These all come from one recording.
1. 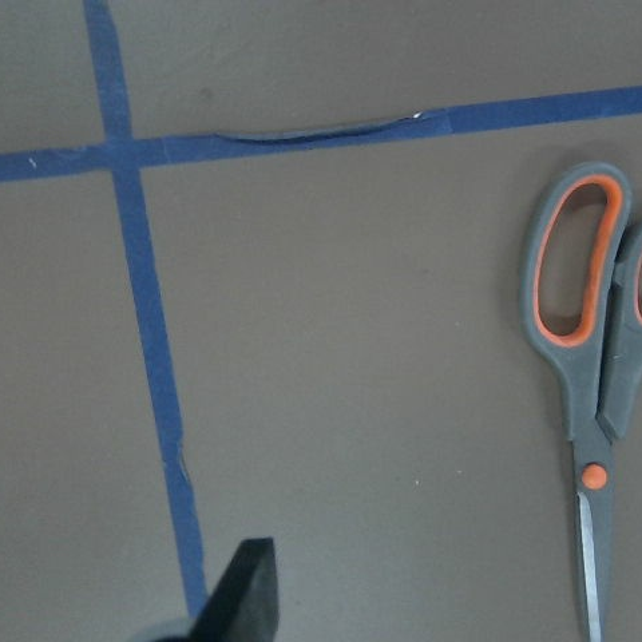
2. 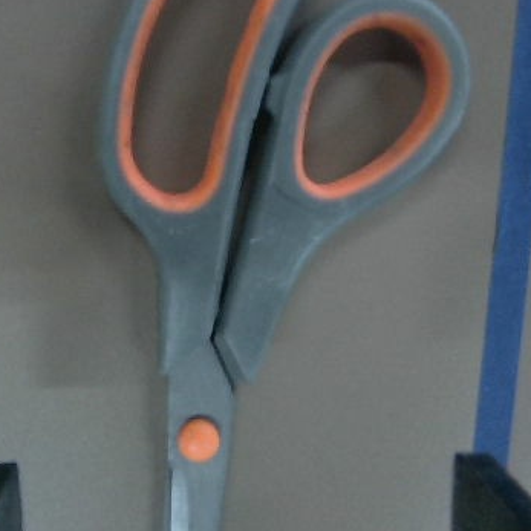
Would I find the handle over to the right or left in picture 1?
Right.
